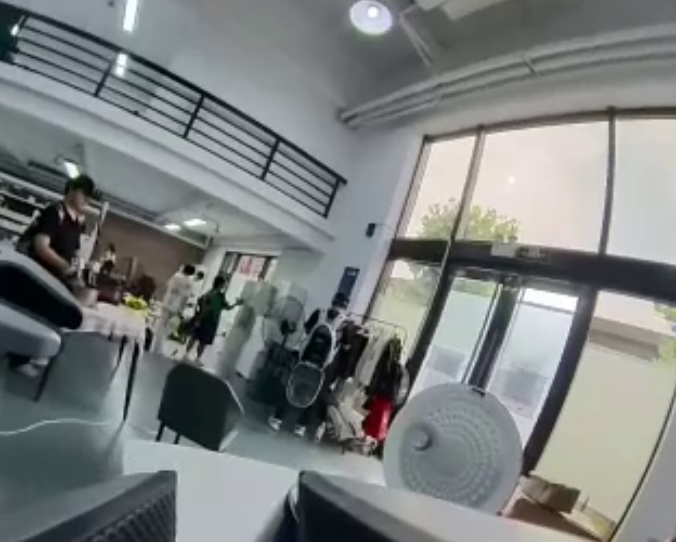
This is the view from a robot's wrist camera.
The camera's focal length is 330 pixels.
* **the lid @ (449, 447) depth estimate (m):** 0.57
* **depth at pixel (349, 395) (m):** 3.73
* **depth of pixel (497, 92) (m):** 4.00
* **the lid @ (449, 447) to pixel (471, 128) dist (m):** 4.92
